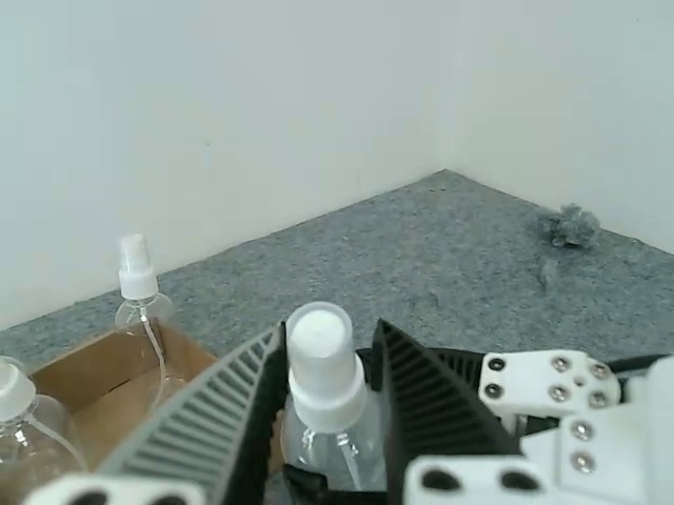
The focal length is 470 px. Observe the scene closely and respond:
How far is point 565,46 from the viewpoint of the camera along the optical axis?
2.312 ft

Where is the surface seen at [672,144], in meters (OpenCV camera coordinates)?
(0.458, -0.153, 0.649)

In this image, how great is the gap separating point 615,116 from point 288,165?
0.480m

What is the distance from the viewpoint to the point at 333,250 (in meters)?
0.680

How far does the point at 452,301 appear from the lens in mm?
586

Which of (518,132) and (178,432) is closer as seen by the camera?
(178,432)

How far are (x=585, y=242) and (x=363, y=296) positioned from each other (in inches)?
13.67

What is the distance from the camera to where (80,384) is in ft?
1.387

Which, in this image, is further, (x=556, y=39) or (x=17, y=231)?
(x=556, y=39)

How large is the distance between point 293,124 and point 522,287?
0.380 meters

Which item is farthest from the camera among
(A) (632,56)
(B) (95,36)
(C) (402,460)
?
(A) (632,56)

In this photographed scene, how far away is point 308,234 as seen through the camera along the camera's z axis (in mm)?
718

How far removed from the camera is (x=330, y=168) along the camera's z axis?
0.752m

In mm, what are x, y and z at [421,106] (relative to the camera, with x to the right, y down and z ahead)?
(147, -261, 829)

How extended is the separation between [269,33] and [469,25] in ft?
1.294

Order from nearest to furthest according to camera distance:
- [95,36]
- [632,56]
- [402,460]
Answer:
[402,460], [95,36], [632,56]

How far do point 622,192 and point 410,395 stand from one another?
0.762 m

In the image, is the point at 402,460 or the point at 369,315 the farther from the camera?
the point at 369,315

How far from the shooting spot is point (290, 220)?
74.1 centimetres

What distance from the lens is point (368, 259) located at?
0.662m

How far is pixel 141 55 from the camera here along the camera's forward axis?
50.5cm

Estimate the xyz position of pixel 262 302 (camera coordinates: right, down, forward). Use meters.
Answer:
(-0.092, 0.057, 0.587)

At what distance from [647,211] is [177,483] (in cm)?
80.5
